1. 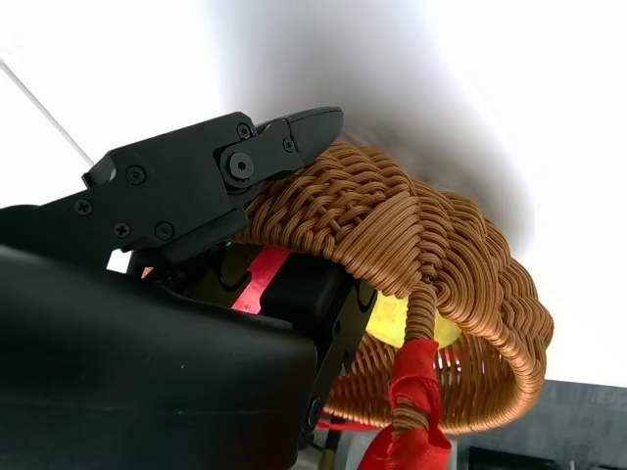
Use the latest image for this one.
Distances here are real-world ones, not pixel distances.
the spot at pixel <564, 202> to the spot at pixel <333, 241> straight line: 140 mm
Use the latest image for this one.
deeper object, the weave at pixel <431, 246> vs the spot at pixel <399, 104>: the spot at pixel <399, 104>
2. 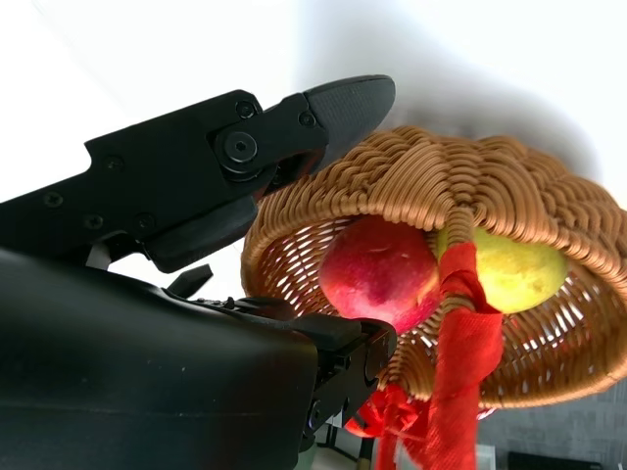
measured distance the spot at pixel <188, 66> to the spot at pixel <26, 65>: 120 mm
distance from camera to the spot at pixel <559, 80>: 175 mm
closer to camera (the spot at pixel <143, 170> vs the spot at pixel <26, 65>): the spot at pixel <143, 170>
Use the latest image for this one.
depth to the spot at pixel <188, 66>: 220 mm
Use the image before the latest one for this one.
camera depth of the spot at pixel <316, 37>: 167 mm
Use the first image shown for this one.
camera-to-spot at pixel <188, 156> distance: 87 mm
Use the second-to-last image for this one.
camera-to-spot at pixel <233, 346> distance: 75 mm
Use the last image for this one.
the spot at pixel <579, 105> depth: 182 mm
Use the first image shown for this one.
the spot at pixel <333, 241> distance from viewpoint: 120 mm
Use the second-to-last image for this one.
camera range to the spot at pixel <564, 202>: 192 mm
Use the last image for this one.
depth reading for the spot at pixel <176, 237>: 78 mm
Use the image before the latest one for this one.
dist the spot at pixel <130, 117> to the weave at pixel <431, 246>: 198 mm
